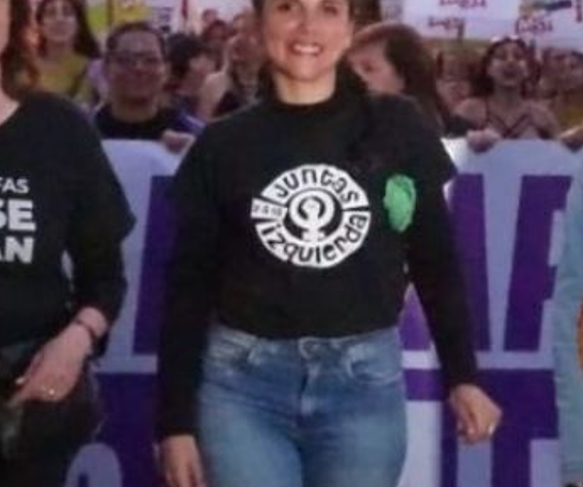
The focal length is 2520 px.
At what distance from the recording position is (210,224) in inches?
189

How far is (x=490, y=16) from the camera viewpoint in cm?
1231

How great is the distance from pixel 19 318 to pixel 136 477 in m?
1.88

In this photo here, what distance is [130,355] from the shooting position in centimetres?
663

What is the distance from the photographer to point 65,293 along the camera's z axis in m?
4.93

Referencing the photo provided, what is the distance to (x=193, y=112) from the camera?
10.9 metres

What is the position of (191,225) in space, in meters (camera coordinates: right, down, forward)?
(-0.19, -0.03, 4.80)

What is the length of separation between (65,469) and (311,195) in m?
0.76

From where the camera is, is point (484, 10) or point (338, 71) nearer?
point (338, 71)

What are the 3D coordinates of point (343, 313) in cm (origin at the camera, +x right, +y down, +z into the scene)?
(10, 13, 473)

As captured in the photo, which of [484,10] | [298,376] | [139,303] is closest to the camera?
[298,376]

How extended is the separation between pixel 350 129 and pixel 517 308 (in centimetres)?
190

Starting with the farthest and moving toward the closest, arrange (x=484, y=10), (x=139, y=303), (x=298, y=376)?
(x=484, y=10)
(x=139, y=303)
(x=298, y=376)

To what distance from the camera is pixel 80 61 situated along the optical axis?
1085cm

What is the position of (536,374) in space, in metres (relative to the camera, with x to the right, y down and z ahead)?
(0.64, 0.34, 6.62)

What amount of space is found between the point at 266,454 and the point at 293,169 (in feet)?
1.76

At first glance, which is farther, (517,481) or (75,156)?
(517,481)

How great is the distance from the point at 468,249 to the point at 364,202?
189cm

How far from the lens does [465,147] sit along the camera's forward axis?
262 inches

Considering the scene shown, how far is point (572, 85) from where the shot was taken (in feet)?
40.3

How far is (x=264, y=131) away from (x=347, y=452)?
628 millimetres

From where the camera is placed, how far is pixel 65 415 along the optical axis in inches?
191

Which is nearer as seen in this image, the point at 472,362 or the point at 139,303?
the point at 472,362
